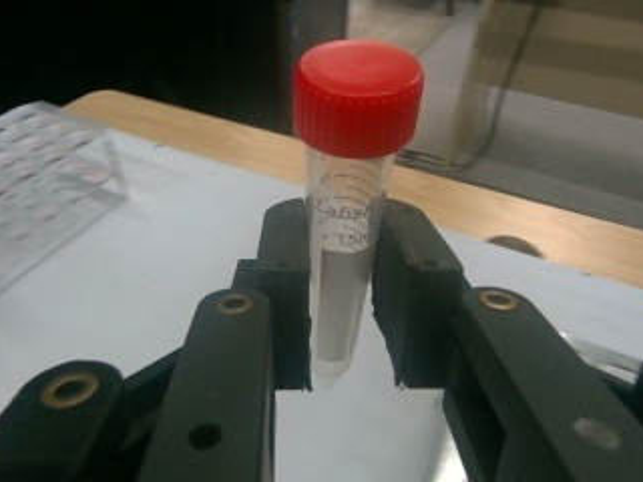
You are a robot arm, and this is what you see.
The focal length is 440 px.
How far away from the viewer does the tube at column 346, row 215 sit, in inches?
3.0
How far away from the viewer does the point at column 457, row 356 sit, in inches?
3.0
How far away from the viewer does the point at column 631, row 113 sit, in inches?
48.1
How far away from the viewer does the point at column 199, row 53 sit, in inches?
52.5
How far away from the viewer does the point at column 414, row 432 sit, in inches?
9.4
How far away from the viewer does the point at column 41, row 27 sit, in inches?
42.0
